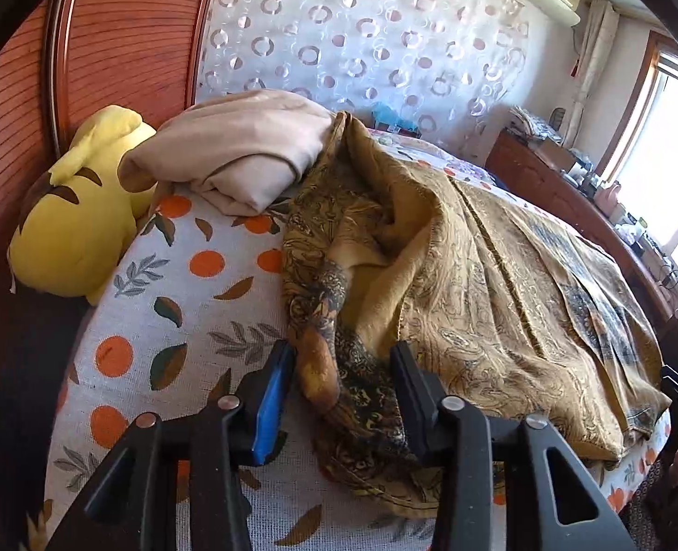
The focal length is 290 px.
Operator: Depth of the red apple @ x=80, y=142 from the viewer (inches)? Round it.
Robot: Can't see any red apple
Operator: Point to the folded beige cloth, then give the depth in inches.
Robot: x=237, y=154, 7 inches
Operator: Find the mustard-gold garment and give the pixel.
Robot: x=487, y=293
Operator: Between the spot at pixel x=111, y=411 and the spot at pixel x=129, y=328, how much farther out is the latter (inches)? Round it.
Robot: 1 inch
